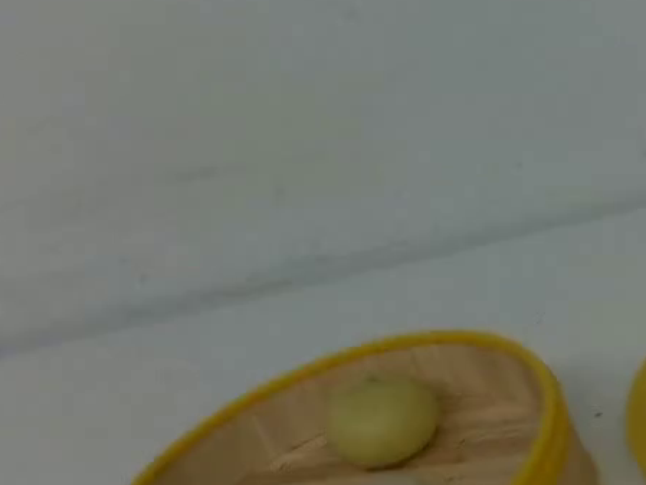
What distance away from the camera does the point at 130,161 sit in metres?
0.981

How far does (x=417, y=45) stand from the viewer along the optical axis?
0.848 metres

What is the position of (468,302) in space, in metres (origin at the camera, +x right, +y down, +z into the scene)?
(0.091, 0.038, 0.818)

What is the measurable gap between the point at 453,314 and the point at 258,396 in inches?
7.25

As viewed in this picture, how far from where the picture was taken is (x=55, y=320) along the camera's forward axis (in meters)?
1.089

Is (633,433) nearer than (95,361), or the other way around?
(633,433)

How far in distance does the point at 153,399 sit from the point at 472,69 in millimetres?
307

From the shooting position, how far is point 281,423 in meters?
0.667

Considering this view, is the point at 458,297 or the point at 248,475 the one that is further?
the point at 458,297

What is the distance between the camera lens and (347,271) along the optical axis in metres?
0.958

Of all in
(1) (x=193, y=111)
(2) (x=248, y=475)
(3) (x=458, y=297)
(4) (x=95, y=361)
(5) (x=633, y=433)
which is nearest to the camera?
(5) (x=633, y=433)

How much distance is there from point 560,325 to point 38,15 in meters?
0.440

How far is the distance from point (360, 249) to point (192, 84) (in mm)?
164

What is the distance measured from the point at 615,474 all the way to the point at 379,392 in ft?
0.389

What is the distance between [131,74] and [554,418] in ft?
1.677

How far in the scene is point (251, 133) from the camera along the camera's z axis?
36.63 inches

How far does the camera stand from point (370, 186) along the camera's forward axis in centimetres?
91.5

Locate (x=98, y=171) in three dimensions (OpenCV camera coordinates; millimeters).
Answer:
(-163, -52, 996)

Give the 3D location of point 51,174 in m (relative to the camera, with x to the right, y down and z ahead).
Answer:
(-0.200, -0.050, 1.014)

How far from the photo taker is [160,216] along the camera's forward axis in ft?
3.274

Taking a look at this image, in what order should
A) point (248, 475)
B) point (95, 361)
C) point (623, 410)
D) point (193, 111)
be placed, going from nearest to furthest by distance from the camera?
1. point (623, 410)
2. point (248, 475)
3. point (193, 111)
4. point (95, 361)

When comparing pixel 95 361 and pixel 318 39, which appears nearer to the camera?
pixel 318 39

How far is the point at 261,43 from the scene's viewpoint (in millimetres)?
890
